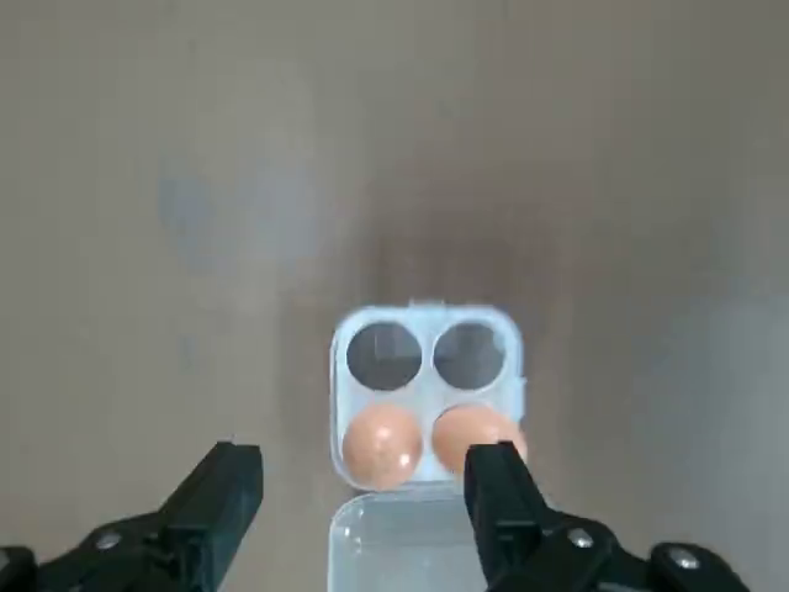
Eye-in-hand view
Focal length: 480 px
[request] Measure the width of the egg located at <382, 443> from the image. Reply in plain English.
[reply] About 0.041 m.
